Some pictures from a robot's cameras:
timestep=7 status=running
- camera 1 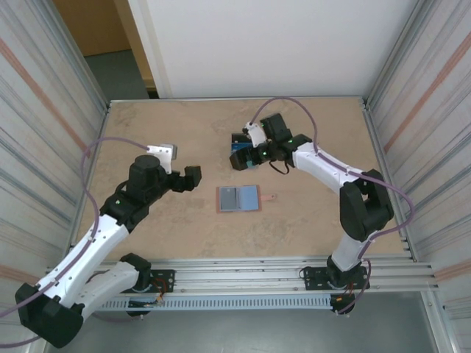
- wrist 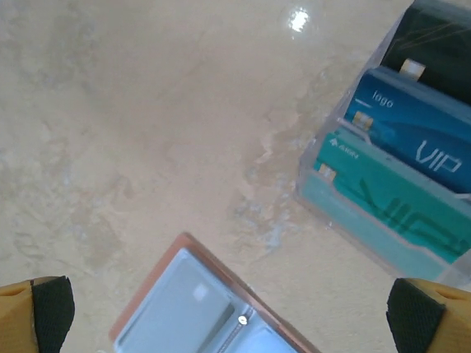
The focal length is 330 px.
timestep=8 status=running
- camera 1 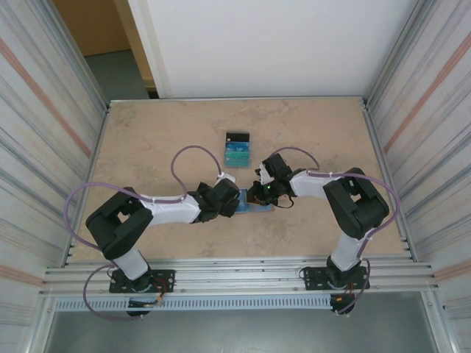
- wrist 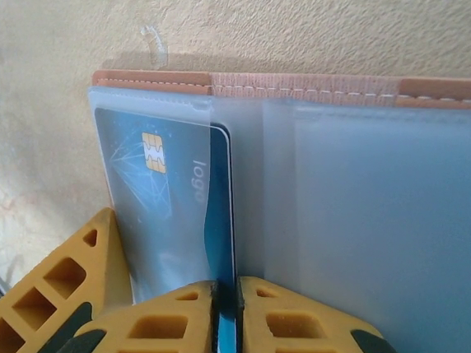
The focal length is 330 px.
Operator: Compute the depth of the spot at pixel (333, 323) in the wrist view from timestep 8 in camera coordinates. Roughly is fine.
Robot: 0.07 m.
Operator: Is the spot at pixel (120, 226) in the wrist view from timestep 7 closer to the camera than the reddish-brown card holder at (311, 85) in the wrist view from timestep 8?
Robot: No.
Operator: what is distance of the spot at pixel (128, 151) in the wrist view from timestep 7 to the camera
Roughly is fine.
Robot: 0.30 m.
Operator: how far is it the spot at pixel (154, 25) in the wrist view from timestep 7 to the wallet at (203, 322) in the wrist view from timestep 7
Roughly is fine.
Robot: 0.29 m.
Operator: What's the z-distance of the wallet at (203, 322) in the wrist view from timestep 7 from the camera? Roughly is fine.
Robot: 0.23 m.
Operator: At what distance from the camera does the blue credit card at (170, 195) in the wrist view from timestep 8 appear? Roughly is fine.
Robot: 0.09 m.
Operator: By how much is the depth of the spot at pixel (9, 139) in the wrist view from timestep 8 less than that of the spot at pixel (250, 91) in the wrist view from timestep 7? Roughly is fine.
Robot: 0.06 m.
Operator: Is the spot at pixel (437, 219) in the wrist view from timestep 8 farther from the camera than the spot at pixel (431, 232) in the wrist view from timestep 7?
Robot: No.
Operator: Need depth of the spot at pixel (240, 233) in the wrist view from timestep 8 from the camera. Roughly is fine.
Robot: 0.09 m.
